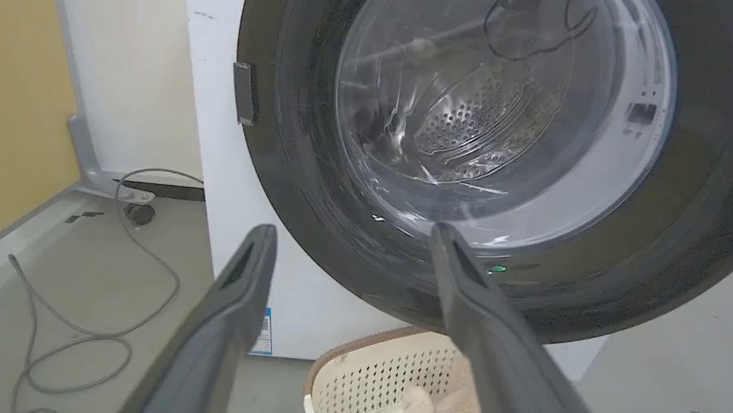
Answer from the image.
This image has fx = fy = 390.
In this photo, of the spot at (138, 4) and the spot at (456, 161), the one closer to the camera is the spot at (456, 161).
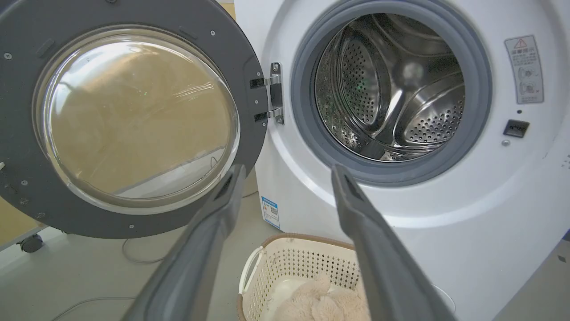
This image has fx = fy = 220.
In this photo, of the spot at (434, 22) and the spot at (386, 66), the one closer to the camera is the spot at (434, 22).
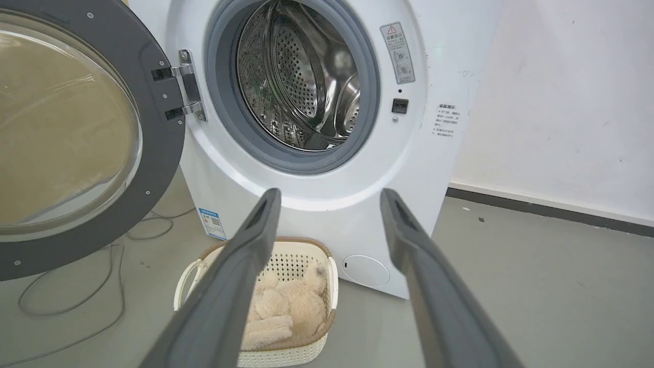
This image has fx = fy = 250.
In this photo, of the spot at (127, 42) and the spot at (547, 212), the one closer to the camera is the spot at (127, 42).
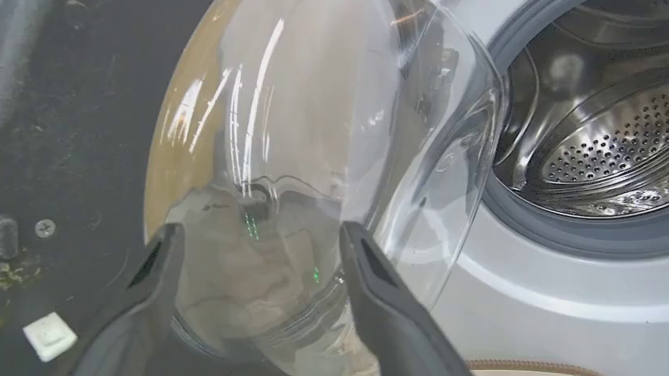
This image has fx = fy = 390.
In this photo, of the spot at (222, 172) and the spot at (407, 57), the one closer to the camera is the spot at (222, 172).
